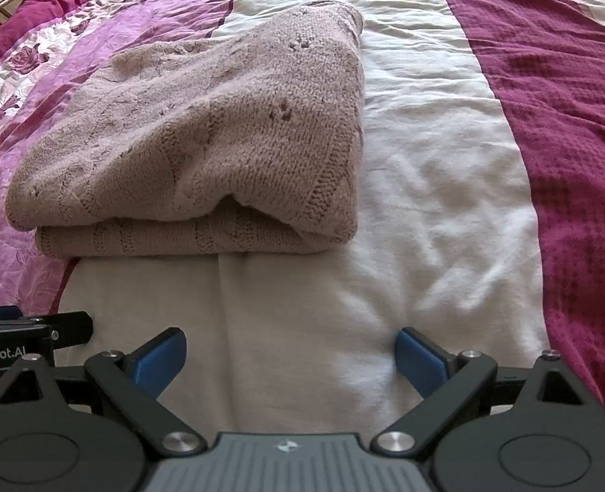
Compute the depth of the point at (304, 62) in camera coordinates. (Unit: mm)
156mm
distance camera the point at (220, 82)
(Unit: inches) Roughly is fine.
7in
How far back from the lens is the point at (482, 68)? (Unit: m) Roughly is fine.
0.23m
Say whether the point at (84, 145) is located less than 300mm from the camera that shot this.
Yes
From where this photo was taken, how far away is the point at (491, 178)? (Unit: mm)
169mm
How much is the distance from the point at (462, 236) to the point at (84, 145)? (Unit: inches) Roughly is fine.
9in
